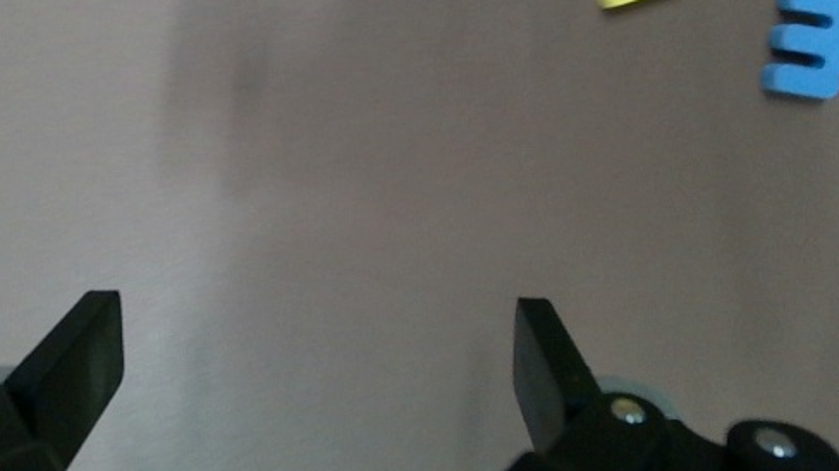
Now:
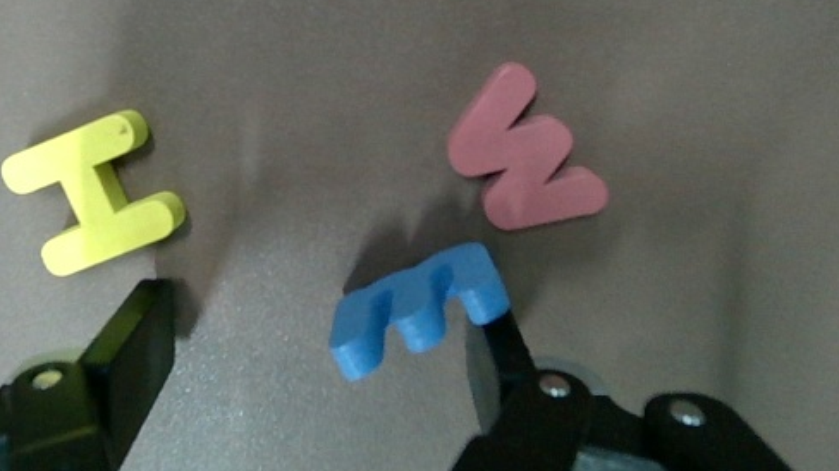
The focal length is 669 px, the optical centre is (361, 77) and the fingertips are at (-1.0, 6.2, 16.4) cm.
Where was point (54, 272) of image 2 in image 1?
[606, 5]
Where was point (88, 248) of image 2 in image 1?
out of view
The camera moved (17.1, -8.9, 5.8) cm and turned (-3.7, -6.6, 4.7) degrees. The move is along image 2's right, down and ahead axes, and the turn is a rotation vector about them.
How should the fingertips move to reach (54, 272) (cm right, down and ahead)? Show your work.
Same point in image 1: (606, 5)
Lens distortion: small
Without the rotation = (606, 5) rotated by (3.7, 6.6, -4.7) degrees = (692, -68)
Disparity in x = 692 - 54 = 638 px
Pixels from centre = 692 - 361 = 331 px
Depth = (focal length × move right - pixels from centre × move ahead) / disparity = (669 × 17.1 - 331 × 5.8) / 638 = (11439.9 - 1919.8) / 638 = 9520.1 / 638 = 14.9 cm
Right of the camera = (x - centre x) × depth / focal length = (54 - 361) × 14.9 / 669 = -6.8 cm
Down from the camera = (y - centre y) × depth / focal length = (272 - 77) × 14.9 / 669 = 4.3 cm
Offset = (right, down, depth) - fingertips = (-6.8, 4.3, 14.9) - (-1.0, 6.2, 16.4) = (-5.8, -1.9, -1.5) cm
Between the fingers? no
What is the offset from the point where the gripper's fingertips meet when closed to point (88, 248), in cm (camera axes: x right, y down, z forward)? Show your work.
Same point in image 1: out of view, so can't triangulate
Depth ≈ 14.5 cm
Right of the camera = (x - centre x) × depth / focal length = (88 - 361) × 14.5 / 669 = -5.9 cm
Down from the camera = (y - centre y) × depth / focal length = (248 - 77) × 14.5 / 669 = 3.7 cm
Offset = (right, down, depth) - fingertips = (-5.9, 3.7, 14.5) - (-1.0, 6.2, 16.4) = (-4.9, -2.5, -1.9) cm
Between the fingers? no
